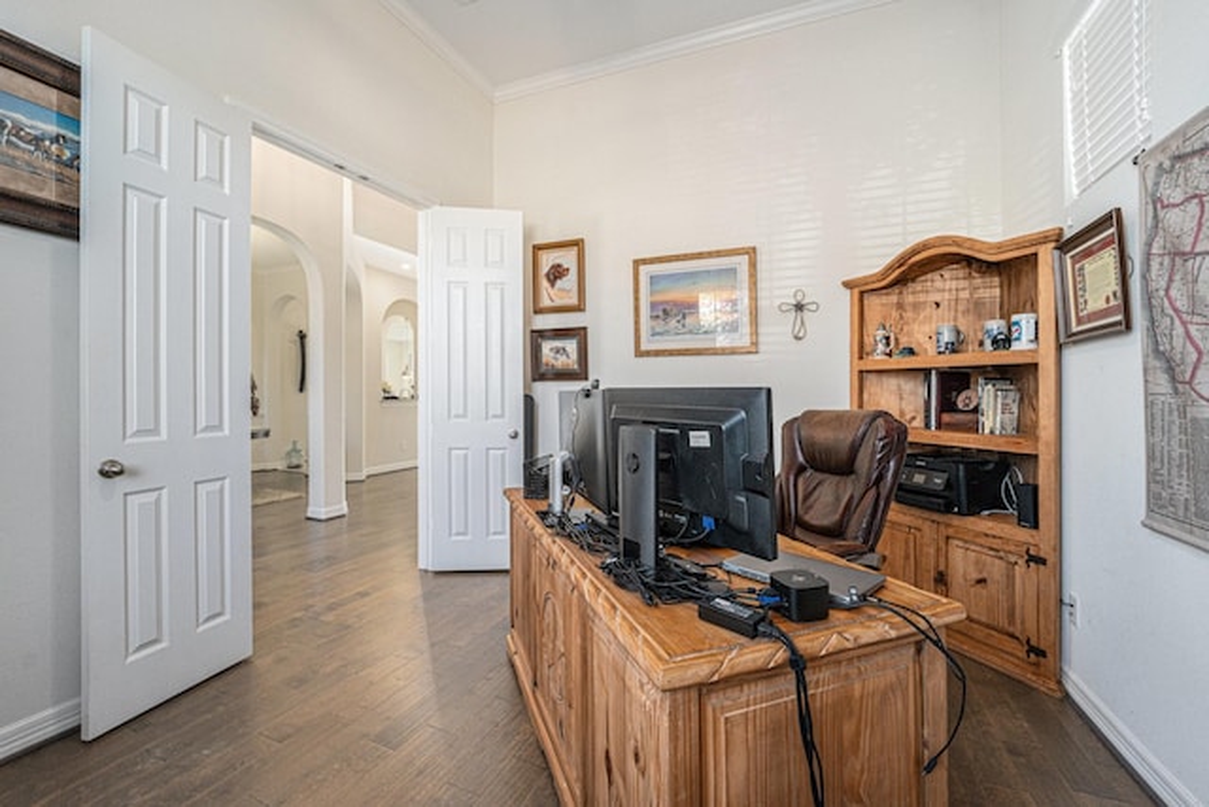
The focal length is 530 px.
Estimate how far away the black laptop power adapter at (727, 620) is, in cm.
95.4
